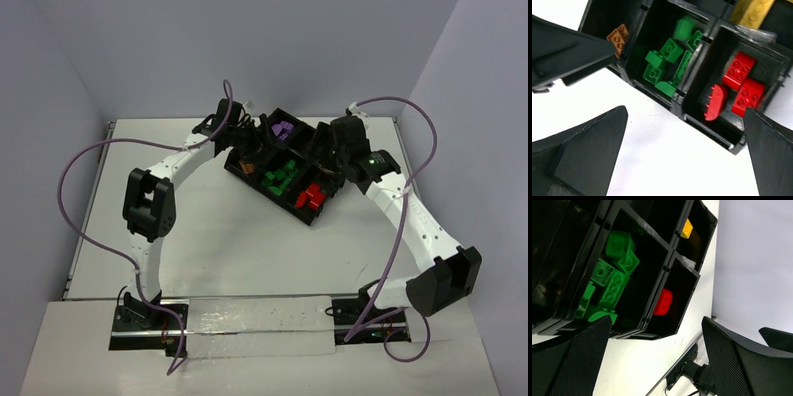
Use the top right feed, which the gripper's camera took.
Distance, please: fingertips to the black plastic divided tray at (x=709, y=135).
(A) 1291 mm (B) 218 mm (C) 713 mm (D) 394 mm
(B) 218 mm
